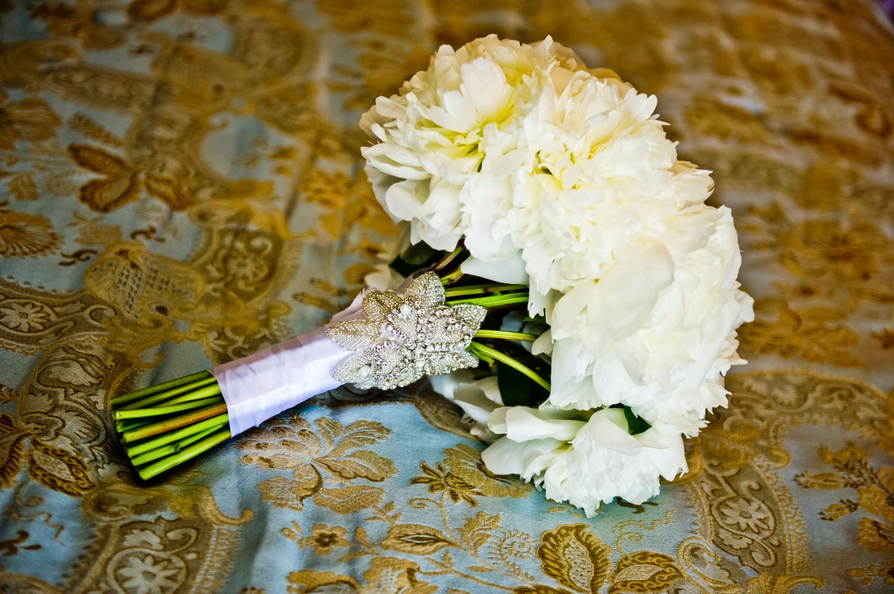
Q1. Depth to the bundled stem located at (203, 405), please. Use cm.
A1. 46.9 cm.

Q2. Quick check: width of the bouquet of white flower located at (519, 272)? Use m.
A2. 0.231 m.

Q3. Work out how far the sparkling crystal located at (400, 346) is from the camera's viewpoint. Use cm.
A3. 48.2 cm.

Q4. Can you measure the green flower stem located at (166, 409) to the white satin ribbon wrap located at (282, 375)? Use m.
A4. 0.061 m.

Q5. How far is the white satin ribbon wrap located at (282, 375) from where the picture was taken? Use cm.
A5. 48.0 cm.

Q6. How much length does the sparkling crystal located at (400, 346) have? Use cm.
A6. 8.8 cm.

